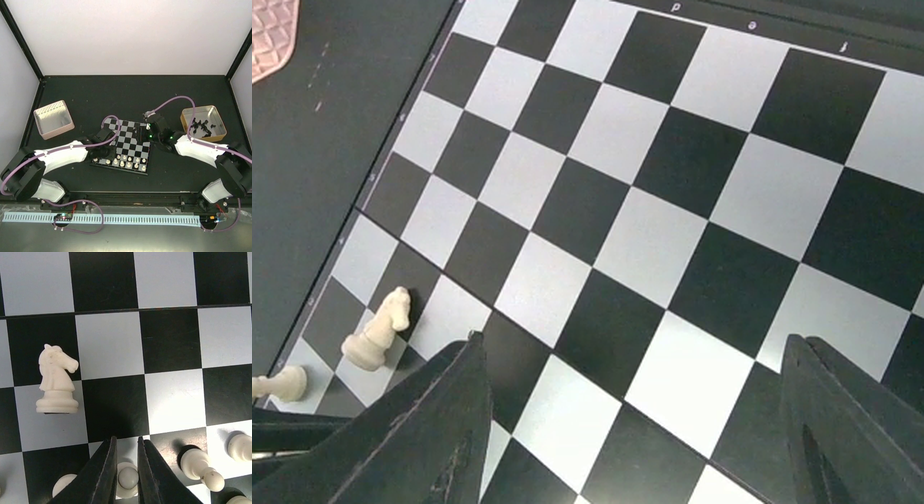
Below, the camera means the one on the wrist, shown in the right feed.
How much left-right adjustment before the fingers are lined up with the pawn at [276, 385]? 15.2 centimeters left
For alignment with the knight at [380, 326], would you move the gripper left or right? left
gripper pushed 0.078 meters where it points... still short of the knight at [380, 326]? yes
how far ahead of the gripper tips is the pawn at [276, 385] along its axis 10.2 centimeters
